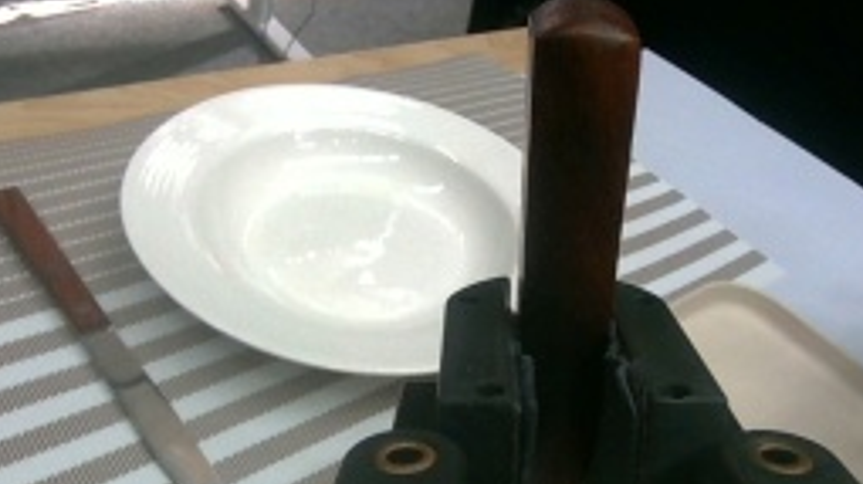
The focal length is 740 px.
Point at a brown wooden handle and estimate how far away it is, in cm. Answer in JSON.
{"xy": [583, 28], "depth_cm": 7.2}
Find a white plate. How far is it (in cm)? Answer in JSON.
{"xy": [323, 198], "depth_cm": 38.8}
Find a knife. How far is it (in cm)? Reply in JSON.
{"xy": [167, 441], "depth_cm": 27.2}
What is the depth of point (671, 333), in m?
0.09
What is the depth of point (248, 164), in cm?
37.2
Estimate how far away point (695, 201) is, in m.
0.49
